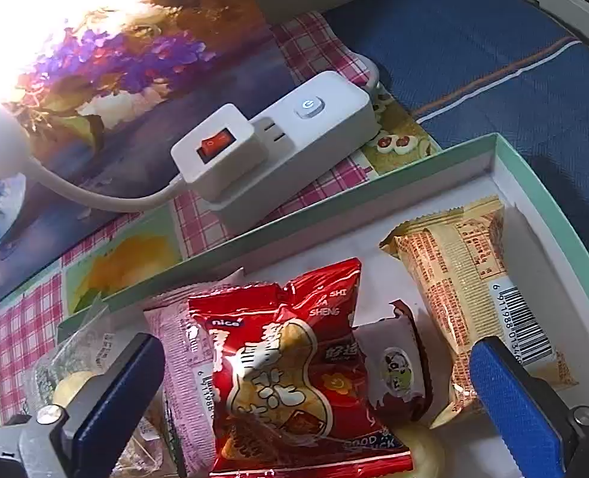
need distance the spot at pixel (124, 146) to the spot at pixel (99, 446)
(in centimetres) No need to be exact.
21
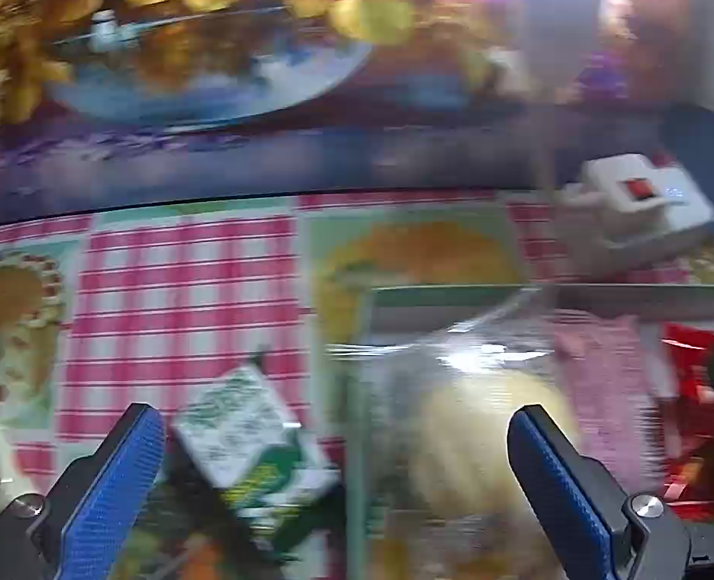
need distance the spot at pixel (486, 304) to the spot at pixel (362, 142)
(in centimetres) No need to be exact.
11
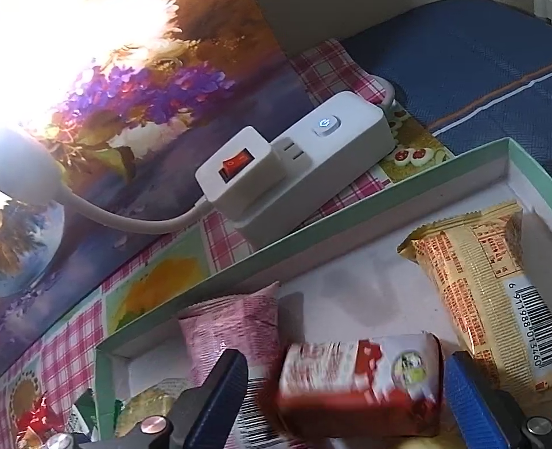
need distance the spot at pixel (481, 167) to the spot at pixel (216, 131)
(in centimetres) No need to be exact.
17
